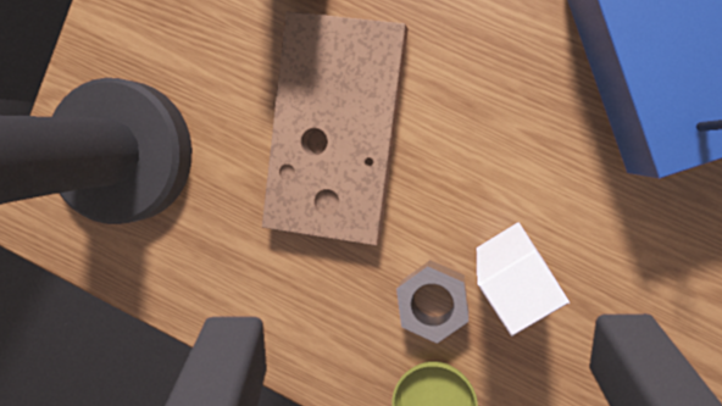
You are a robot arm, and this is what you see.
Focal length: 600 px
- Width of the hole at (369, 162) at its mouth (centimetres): 0.6 centimetres
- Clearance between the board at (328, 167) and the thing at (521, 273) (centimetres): 5.8 centimetres
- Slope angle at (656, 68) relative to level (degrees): 0°
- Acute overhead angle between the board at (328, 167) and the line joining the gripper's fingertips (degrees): 82°
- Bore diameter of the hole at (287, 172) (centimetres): 1.0 centimetres
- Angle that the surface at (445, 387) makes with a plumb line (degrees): 90°
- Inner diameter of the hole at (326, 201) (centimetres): 1.5 centimetres
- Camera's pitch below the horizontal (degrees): 78°
